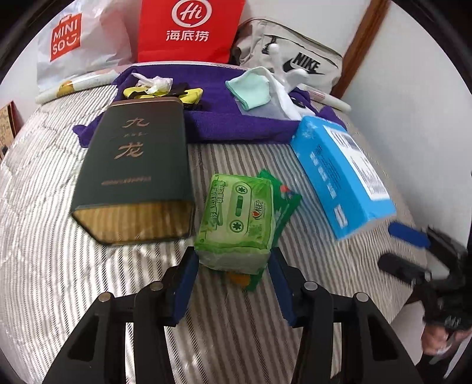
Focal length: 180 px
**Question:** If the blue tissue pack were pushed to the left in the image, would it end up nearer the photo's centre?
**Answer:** yes

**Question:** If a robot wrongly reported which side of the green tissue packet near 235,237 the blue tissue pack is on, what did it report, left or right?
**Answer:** left

